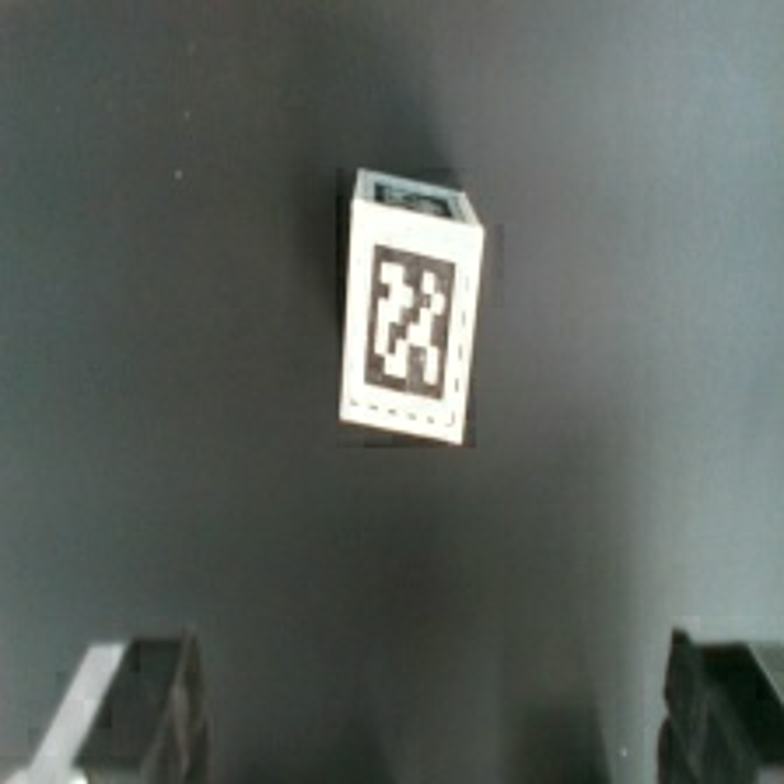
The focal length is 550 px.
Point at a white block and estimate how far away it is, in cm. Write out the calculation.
Pixel: (414, 264)
Edge pixels: (347, 301), (472, 313)
Span in the image = sqrt((472 - 347)^2 + (313 - 301)^2) = 126 px
Physical span: about 3.0 cm
Distance from the camera = focal length * physical span / span in the image = 550 * 3.0 / 126 = 13.1 cm
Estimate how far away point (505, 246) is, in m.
0.159
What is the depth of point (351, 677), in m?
0.185
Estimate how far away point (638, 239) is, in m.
0.160
